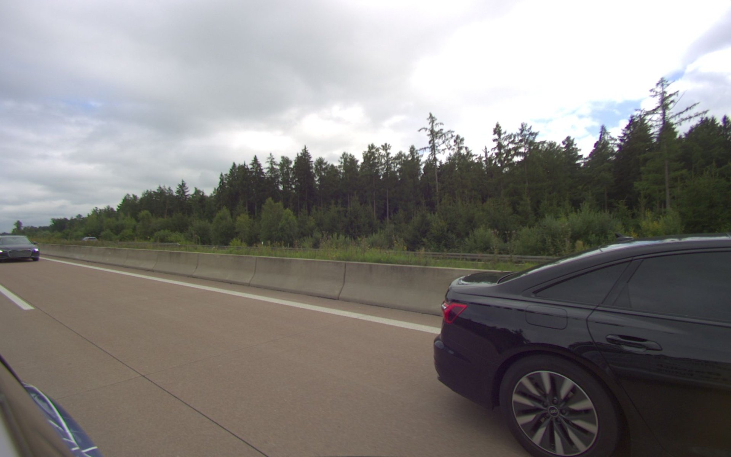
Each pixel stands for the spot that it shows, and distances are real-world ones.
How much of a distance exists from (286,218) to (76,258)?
41779 millimetres

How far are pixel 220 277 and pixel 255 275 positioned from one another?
1694 mm

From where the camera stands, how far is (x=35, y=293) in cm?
1000

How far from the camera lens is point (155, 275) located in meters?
14.3

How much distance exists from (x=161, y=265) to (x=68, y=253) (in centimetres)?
1514

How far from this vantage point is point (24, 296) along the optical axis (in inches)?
371

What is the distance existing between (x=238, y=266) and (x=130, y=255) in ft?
30.3

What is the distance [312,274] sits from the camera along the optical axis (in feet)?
29.8

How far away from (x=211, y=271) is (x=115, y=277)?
3.87 meters

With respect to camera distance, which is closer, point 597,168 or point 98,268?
point 98,268

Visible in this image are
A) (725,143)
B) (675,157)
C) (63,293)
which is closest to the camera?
(63,293)

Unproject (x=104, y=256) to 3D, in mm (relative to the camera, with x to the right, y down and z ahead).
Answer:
(-13475, 1521, 20014)

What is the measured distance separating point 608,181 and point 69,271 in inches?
3598

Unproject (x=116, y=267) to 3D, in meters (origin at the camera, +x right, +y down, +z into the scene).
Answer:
(-11.50, 1.83, 17.96)

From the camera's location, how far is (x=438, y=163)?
7514 centimetres

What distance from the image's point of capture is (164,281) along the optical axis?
476 inches

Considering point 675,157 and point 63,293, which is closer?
point 63,293

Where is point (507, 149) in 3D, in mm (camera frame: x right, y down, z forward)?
(30161, -15383, 77730)

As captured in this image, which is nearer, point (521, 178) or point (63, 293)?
point (63, 293)

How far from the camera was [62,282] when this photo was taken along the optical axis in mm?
12250

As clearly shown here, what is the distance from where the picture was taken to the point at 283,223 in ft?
209

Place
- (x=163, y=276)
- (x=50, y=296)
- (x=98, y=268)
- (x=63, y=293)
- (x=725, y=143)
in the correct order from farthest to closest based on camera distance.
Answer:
(x=725, y=143), (x=98, y=268), (x=163, y=276), (x=63, y=293), (x=50, y=296)

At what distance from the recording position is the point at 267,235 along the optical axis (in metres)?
65.7
